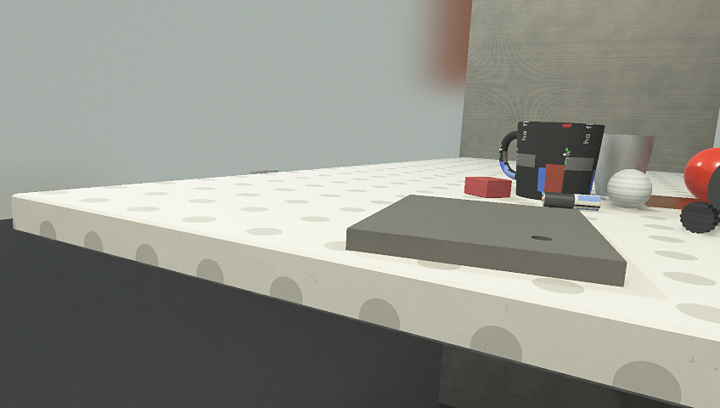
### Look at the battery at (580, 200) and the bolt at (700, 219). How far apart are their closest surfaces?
8 centimetres

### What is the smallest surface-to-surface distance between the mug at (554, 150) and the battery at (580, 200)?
4 centimetres

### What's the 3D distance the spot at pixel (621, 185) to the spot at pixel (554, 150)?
7 centimetres

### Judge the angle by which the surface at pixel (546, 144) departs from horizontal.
86 degrees

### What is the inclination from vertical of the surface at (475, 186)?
0 degrees

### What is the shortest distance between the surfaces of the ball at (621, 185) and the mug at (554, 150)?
2 centimetres

